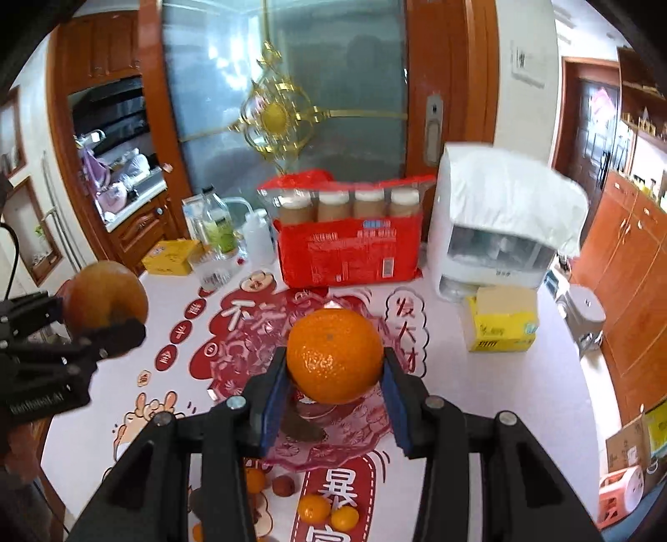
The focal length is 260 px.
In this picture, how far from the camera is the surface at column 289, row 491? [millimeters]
The camera is 240 mm from the surface at column 289, row 491.

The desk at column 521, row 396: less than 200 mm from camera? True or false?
False.

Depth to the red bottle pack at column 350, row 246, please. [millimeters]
I'd estimate 466 mm.

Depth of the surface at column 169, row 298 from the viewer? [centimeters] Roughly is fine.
Depth: 54 cm.

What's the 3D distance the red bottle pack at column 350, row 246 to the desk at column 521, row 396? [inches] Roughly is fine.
Close to 16 in.

